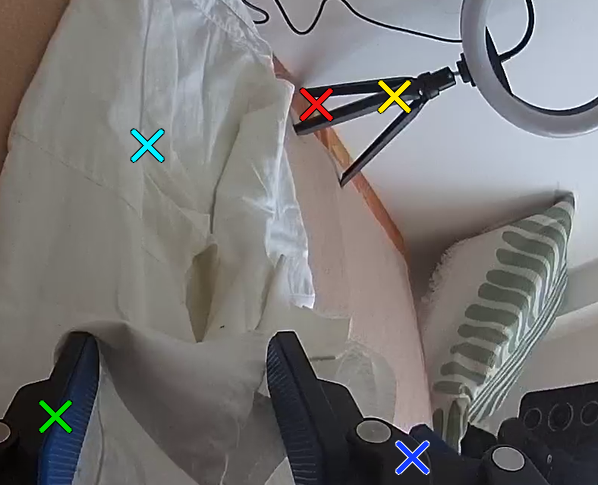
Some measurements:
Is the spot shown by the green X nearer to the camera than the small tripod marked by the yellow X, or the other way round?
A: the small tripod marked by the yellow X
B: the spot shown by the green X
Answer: B
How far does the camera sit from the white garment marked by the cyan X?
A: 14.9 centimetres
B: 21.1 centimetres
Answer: B
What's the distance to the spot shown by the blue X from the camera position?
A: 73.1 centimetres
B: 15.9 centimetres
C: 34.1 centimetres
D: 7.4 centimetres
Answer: D
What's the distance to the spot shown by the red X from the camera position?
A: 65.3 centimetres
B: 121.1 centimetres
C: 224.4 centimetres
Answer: A
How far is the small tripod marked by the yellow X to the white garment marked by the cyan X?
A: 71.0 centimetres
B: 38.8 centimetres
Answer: B
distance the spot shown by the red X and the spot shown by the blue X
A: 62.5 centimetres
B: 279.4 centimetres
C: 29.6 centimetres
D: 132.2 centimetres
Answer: A
